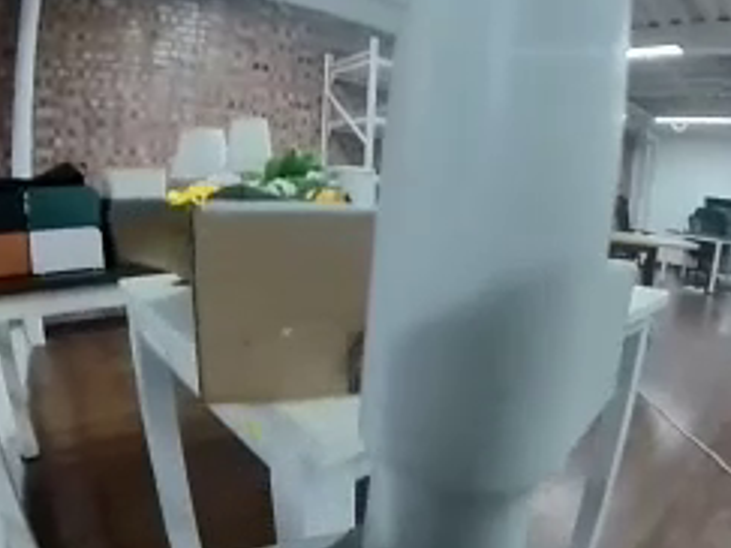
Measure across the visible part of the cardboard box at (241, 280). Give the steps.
Real size ≈ 12.7 cm
Opposite edges: (240, 399), (243, 203)
Apparent size = √((243 − 240)² + (399 − 203)²) = 196 px
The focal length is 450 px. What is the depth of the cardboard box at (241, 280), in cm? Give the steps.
Distance = focal length × real size ÷ apparent size = 450 × 12.7 ÷ 196 = 29.2 cm
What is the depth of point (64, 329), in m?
2.520
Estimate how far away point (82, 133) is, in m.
2.205
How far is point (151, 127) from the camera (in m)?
2.458
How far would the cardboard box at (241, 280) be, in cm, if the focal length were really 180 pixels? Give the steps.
Distance = focal length × real size ÷ apparent size = 180 × 12.7 ÷ 196 = 11.7 cm
